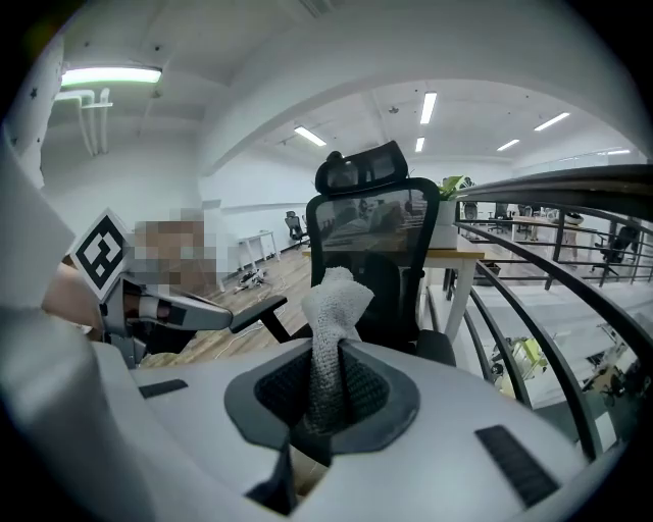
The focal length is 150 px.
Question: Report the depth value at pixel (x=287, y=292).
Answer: 2.05 meters

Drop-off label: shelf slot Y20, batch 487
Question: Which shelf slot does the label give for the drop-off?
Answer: Shelf slot Y20

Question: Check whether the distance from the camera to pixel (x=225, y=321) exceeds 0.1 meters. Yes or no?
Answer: yes

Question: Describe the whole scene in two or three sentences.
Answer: A gripper is holding a pale, textured cloth in front of a black mesh chair with a headrest. Behind it is a bright white room with a wood-look floor, tables and more chairs, and a dark metal railing runs along the right side. On the left there is another device with a black and white square marker, next to a blurred-out area.

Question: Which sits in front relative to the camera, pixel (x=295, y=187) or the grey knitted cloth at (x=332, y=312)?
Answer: the grey knitted cloth at (x=332, y=312)

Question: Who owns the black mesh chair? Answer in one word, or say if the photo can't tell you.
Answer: Unknown

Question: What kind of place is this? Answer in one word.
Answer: Office

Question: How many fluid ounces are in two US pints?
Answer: There are 32 US fluid ounces in two US pints.

